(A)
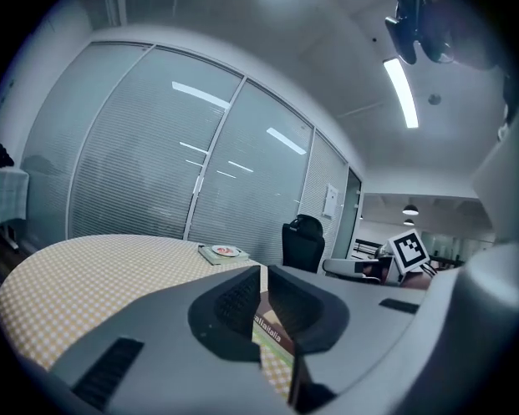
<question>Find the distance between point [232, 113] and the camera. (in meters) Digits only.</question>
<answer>0.97</answer>
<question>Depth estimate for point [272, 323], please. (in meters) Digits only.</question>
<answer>0.24</answer>
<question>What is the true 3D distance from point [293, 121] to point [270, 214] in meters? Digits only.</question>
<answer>1.15</answer>
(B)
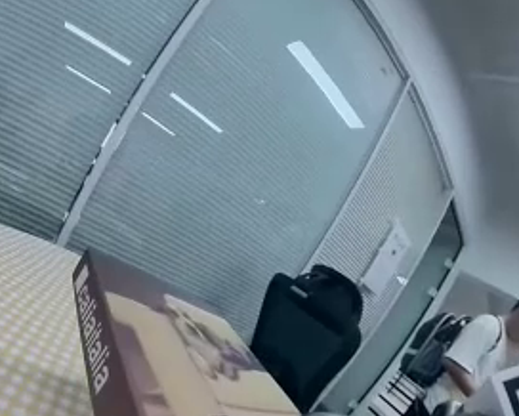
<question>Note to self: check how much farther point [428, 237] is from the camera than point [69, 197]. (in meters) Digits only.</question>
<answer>1.46</answer>
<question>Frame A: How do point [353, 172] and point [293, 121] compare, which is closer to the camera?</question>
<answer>point [293, 121]</answer>
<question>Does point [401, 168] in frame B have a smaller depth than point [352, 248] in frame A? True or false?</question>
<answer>true</answer>
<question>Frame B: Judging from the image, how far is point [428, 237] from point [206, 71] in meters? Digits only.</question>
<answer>2.06</answer>
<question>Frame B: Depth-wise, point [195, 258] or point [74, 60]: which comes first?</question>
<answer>point [74, 60]</answer>
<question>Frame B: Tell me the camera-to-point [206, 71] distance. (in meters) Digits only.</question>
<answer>1.03</answer>
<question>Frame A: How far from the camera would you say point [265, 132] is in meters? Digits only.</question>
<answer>1.15</answer>
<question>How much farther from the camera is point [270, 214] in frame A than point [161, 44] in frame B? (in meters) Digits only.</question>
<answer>0.35</answer>
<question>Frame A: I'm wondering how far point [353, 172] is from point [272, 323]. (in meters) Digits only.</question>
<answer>2.94</answer>
